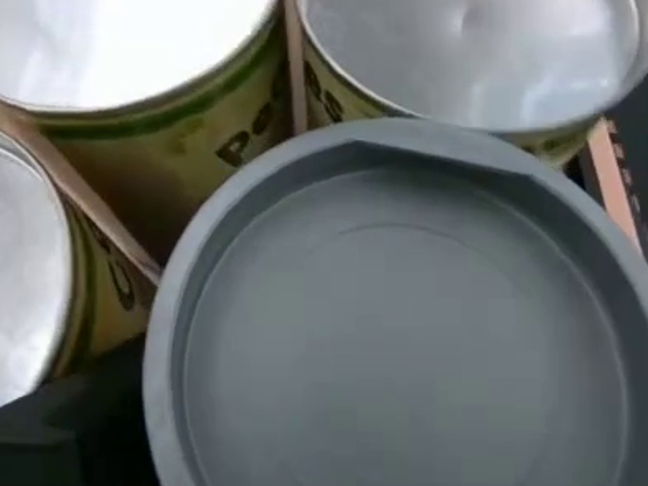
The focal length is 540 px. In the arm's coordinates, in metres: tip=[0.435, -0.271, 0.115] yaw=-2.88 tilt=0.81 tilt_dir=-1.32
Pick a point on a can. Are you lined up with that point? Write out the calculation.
Can: pixel (93, 27)
Where the gripper would land if it went straight down: (378, 318)
Error right in the image ~ -0.053 m
Error up in the image ~ 0.043 m
Image right, in the arm's axes = (cos(yaw), sin(yaw)) = (cos(-2.88), sin(-2.88)) = (-0.966, -0.259)
Image up, in the arm's axes = (-sin(yaw), cos(yaw)) = (0.259, -0.966)
Move = error right * image right + error up * image up = -0.053 * (-0.966, -0.259) + 0.043 * (0.259, -0.966) = (0.062, -0.028) m
New position = tip + move = (0.435, -0.271) + (0.062, -0.028) = (0.497, -0.299) m
Distance to move = sqrt(0.062**2 + (-0.028)**2) = 0.068 m
Lined up (within 0.02 m)? 0.068 >= 0.02, so no
